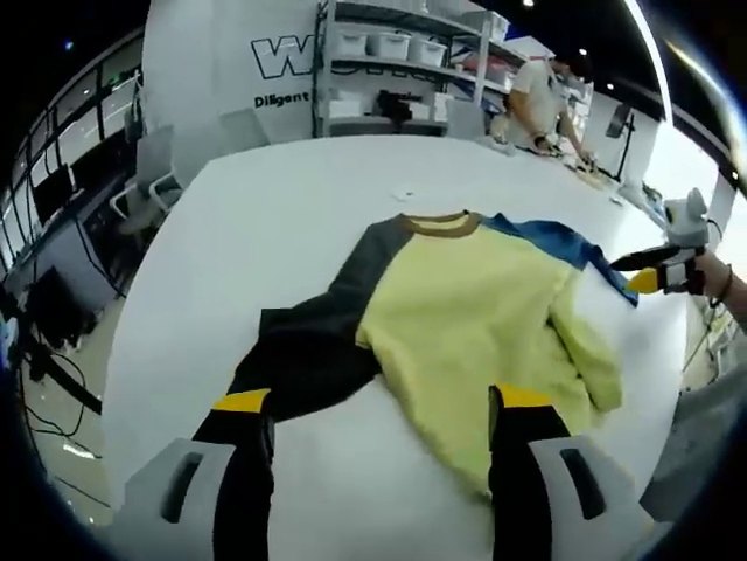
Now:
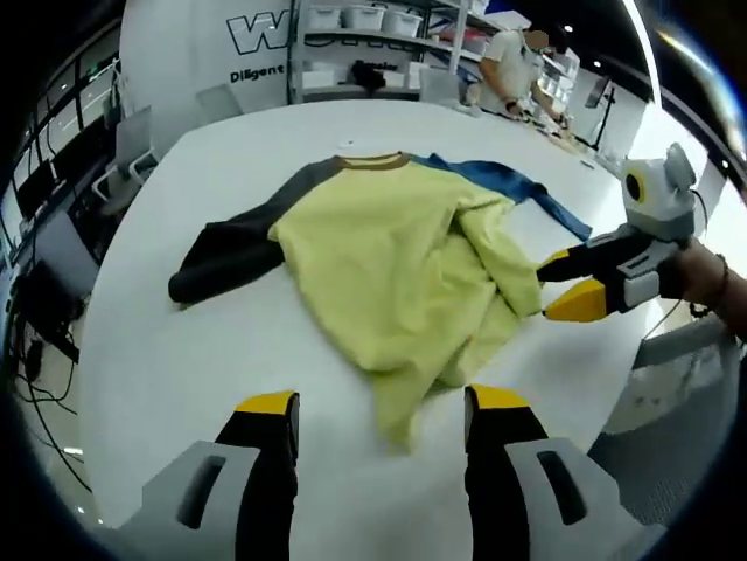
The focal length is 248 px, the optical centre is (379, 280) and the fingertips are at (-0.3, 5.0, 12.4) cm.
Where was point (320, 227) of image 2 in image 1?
[412, 322]
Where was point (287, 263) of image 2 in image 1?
[385, 378]
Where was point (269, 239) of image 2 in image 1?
[358, 345]
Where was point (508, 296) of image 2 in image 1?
[594, 393]
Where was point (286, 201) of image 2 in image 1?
[365, 285]
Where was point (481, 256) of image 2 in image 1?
[569, 350]
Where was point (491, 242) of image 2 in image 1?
[580, 336]
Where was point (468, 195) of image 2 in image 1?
[556, 278]
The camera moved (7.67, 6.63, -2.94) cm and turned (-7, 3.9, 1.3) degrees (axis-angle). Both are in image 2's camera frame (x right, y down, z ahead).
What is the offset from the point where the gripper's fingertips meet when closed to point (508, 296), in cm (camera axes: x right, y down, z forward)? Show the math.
Same point in image 1: (594, 393)
Lens distortion: too large to triangulate
Depth ≈ 20.4 cm
Right of the camera ≈ 11.7 cm
Down from the camera ≈ 1.5 cm
Offset = (right, down, depth) - fingertips = (11.7, 1.5, 20.4) - (-0.3, 5.0, 12.4) = (12.0, -3.5, 8.0) cm
Between the fingers? no
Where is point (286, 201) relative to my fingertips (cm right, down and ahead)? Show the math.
Same point in image 1: (365, 285)
Lens distortion: too large to triangulate
Depth ≈ 26.9 cm
Right of the camera ≈ -11.0 cm
Down from the camera ≈ -9.3 cm
Offset = (right, down, depth) - fingertips = (-11.0, -9.3, 26.9) - (-0.3, 5.0, 12.4) = (-10.7, -14.3, 14.5) cm
Between the fingers? no
